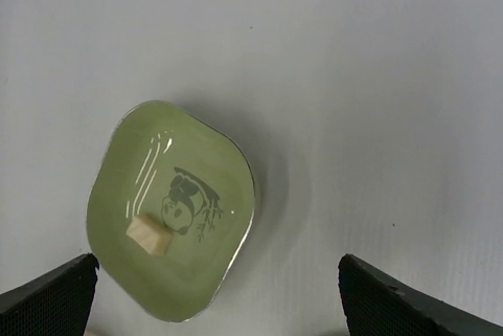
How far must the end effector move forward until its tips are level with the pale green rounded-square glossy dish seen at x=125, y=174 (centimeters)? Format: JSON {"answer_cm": 16}
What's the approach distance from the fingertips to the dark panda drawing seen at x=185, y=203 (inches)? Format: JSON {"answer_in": 5}
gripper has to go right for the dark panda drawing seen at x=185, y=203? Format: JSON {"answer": false}
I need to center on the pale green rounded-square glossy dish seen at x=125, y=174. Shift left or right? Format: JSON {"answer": "left"}
